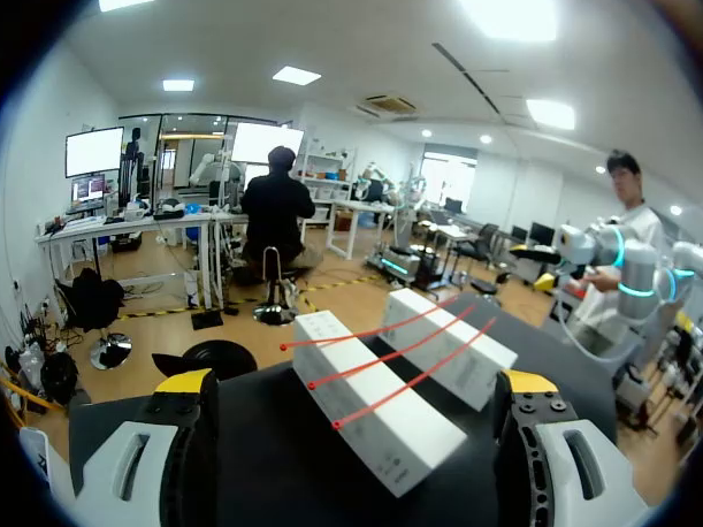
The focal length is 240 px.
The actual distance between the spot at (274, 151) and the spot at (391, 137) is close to 4.59 metres.
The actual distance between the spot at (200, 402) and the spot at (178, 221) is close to 1.65 metres.
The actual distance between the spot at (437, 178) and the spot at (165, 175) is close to 6.40 metres.
